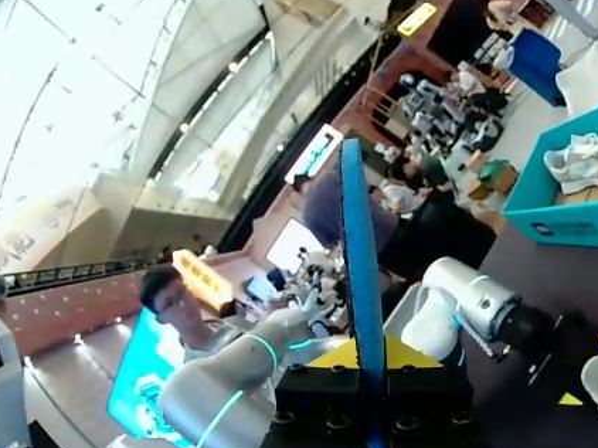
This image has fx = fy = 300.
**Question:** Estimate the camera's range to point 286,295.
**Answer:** 125.7 inches

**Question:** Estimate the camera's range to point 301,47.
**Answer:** 233.8 inches

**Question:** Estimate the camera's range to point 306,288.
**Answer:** 120.9 inches

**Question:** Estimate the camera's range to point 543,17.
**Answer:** 133.6 inches

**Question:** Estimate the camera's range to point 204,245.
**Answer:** 300.5 inches

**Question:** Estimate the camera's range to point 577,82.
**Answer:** 40.6 inches

